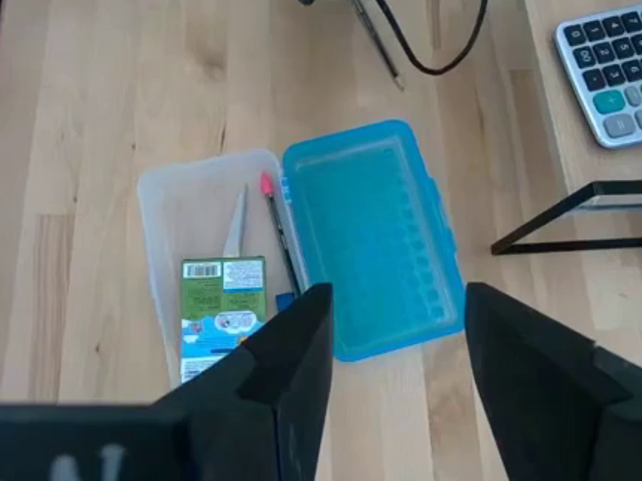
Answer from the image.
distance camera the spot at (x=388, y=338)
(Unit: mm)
454 millimeters.
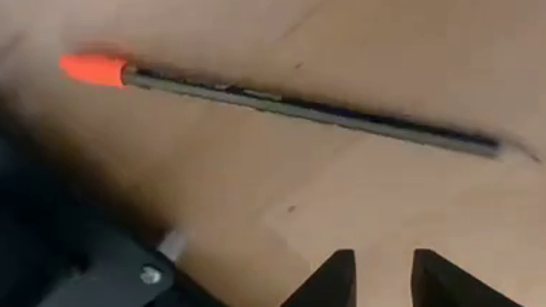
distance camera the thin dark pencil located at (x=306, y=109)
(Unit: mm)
183 millimeters.
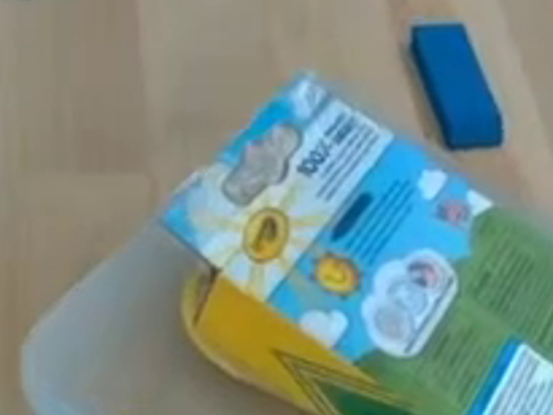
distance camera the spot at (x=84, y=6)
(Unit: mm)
309 millimeters.
